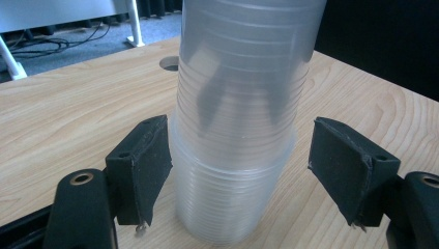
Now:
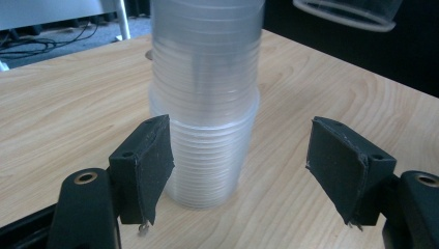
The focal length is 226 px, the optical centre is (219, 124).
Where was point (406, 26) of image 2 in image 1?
[428, 32]
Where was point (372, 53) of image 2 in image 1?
[390, 59]
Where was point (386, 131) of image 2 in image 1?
[420, 154]
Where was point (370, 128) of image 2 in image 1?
[401, 150]
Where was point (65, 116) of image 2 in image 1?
[77, 131]
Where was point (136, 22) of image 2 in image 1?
[147, 23]
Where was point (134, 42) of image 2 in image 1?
[147, 49]
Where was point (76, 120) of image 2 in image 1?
[87, 136]
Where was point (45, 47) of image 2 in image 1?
[58, 47]
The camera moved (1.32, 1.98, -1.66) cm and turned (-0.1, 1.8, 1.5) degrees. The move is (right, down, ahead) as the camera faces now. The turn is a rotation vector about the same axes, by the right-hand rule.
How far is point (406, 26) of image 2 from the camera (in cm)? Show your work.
In image 1: (428, 32)
Lens distortion: small
Corrected for the turn = (428, 32) rotated by (0.1, -1.8, -1.5) degrees = (413, 29)
Parallax in x = 413 - 406 = 7 px, too small to triangulate
Depth ≈ 88.5 cm
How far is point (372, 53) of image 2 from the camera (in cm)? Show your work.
In image 1: (390, 59)
Lens distortion: small
Corrected for the turn = (390, 59) rotated by (0.1, -1.8, -1.5) degrees = (377, 56)
Parallax in x = 377 - 372 = 5 px, too small to triangulate
Depth ≈ 99.8 cm
